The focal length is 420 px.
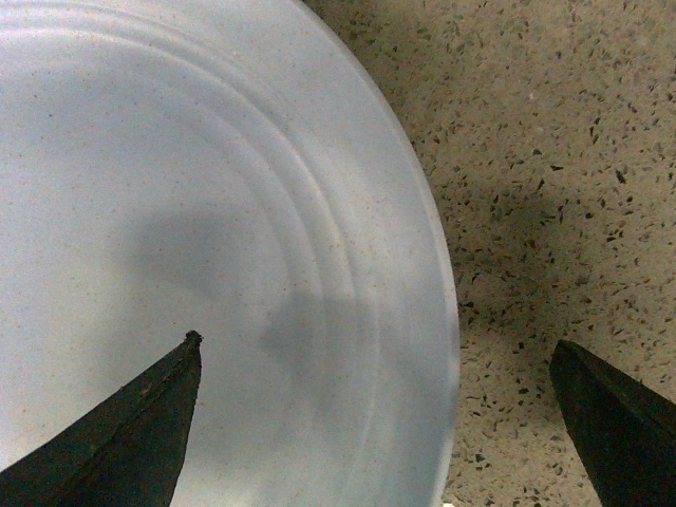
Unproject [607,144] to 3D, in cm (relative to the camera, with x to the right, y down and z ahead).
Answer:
(8.2, -3.5, 12.7)

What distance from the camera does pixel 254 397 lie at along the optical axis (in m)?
0.117

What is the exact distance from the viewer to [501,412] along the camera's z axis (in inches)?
4.71

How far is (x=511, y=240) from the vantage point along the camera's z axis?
0.124 metres

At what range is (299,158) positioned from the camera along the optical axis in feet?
0.369

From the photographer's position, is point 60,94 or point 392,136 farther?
point 60,94

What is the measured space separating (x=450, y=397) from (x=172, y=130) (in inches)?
4.02

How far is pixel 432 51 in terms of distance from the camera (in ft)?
0.425

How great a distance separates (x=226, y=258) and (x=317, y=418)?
0.167 ft

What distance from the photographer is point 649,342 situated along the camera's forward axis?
0.400 feet

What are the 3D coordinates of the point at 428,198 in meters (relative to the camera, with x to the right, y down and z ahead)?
(0.020, -0.013, 0.094)

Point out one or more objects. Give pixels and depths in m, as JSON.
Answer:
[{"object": "light blue plate", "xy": [190, 231], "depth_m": 0.119}]

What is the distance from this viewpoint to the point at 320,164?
0.360ft

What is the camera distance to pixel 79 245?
11.8 cm

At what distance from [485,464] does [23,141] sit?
0.527ft

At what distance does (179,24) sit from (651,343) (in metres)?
0.160

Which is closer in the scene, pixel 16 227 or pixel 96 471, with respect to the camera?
pixel 96 471

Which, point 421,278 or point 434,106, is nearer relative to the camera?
point 421,278
